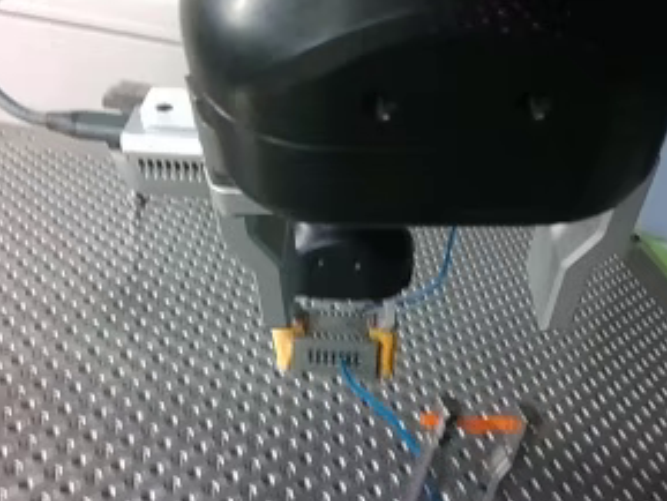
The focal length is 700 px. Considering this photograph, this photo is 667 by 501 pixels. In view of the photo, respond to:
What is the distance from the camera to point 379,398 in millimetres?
467

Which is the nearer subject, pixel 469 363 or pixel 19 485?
pixel 19 485

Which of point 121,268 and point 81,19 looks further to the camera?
point 81,19

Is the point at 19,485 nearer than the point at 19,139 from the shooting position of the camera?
Yes

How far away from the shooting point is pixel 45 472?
365 mm

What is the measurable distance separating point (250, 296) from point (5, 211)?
23.0 centimetres

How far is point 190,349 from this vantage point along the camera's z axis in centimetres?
47.9

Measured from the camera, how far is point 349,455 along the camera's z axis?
411mm

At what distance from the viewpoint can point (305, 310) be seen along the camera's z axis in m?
0.358

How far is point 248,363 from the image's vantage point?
47.7 centimetres

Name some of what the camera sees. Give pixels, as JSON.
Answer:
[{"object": "orange-tipped clip", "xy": [471, 428]}]

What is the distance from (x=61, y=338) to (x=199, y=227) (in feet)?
0.691

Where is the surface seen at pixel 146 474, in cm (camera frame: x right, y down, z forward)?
(-9.9, 11.9, 37.3)

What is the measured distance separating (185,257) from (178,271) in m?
0.026

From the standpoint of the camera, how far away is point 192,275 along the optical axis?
0.570 metres

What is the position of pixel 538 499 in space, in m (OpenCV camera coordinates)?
(0.121, 0.147, 0.404)

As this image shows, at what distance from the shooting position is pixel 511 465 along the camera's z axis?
20.5 centimetres

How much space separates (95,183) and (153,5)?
0.491m
